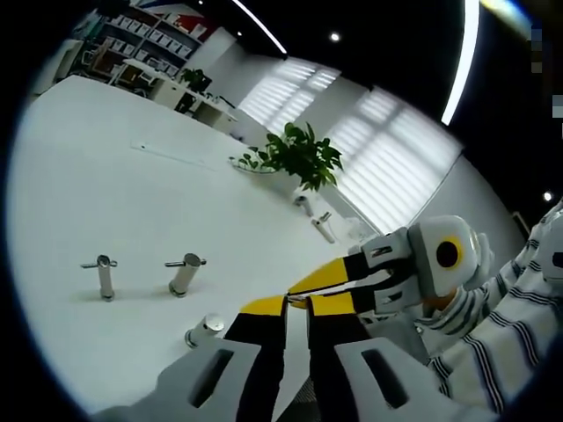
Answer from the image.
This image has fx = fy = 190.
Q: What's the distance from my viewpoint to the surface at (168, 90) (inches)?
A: 68.7
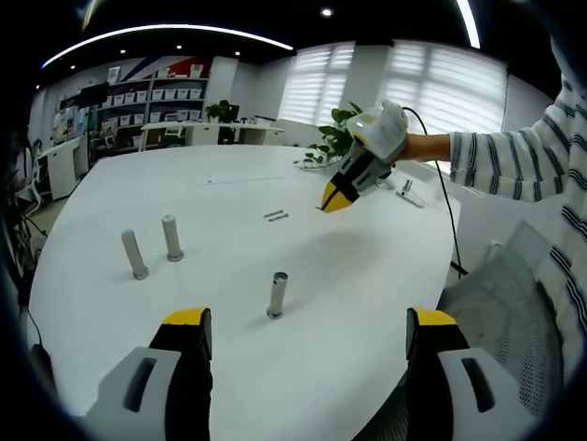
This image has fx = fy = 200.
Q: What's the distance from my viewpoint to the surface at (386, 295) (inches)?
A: 10.4
